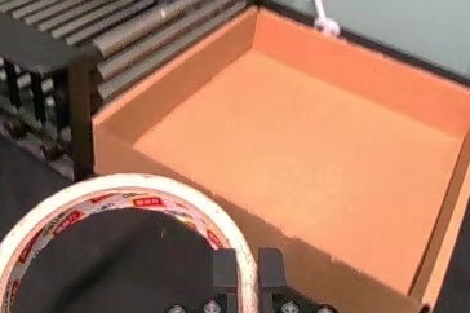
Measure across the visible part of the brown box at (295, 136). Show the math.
Actual size ≈ 20.2 cm
Endpoints: (171, 62), (457, 232)
Size in the image = sqrt((457 - 171)^2 + (232 - 62)^2) = 333 px
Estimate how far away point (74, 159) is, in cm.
29.0
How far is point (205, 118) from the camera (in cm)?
36.5
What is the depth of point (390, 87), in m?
0.394
